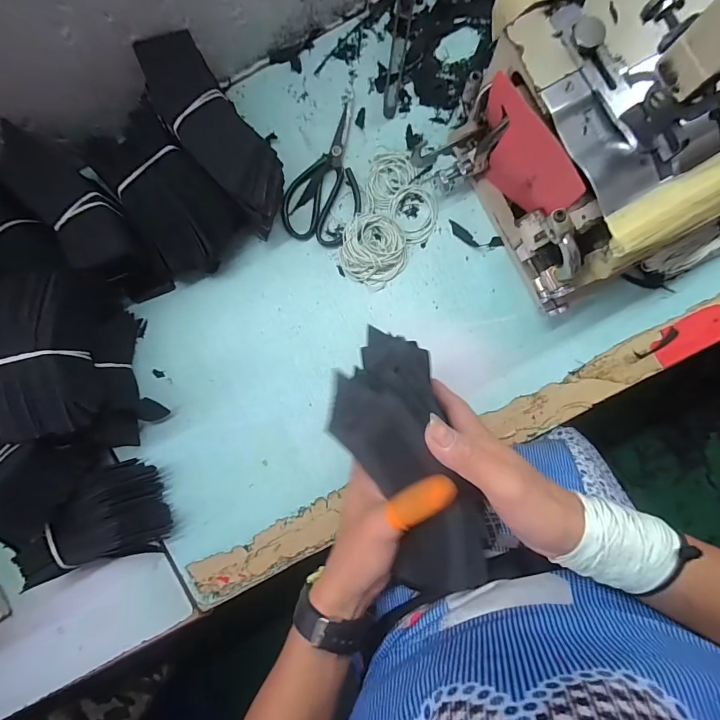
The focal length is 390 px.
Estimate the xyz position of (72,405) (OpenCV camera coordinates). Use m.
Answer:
(-0.265, 0.042, 0.365)

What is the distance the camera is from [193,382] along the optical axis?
18.77 inches

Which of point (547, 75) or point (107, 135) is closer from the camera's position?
point (547, 75)

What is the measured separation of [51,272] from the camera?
0.388 m

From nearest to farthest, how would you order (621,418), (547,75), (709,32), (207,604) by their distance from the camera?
1. (709,32)
2. (547,75)
3. (207,604)
4. (621,418)

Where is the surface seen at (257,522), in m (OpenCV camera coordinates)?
(-0.124, 0.197, 0.475)

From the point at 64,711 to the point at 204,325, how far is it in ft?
2.261

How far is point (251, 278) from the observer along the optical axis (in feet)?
1.551

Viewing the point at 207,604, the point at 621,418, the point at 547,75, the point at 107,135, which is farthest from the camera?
the point at 621,418

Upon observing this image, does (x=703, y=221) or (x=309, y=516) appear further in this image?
(x=309, y=516)

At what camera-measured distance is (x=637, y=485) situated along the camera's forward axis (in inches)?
47.58

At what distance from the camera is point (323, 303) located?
47.2 cm

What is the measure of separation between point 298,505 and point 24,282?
1.191ft

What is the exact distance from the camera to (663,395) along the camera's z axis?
117.4cm

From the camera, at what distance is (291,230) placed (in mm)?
468

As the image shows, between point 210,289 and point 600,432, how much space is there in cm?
115.3

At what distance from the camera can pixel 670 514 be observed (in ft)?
3.961

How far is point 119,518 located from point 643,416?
53.17 inches

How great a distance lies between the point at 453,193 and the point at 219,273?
0.964ft

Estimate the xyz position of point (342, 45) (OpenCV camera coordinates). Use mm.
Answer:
(-21, -371, 471)

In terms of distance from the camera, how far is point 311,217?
1.533 feet

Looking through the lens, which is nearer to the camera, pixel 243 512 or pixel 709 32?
pixel 709 32

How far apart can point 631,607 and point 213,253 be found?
458mm
